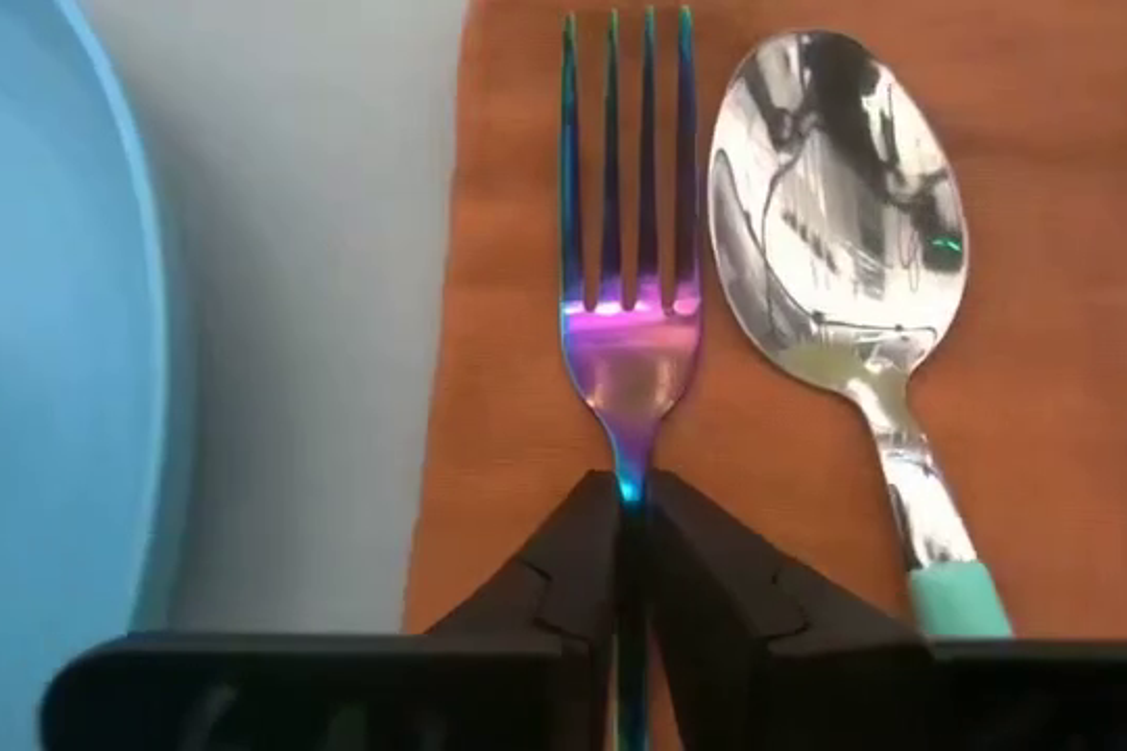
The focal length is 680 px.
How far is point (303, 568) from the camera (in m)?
0.120
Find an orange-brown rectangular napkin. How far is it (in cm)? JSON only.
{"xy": [1069, 90], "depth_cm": 11.1}
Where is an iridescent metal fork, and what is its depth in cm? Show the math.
Location: (629, 334)
Opposite edges: (572, 379), (689, 379)
Apparent size = 689 - 572 = 117 px
Physical size: about 1.9 cm
Depth = focal length * physical size / apparent size = 680 * 1.9 / 117 = 11.0 cm
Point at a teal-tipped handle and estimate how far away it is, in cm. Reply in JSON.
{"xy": [958, 606], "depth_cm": 9.7}
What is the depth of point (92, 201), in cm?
13.2
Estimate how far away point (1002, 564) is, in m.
0.101
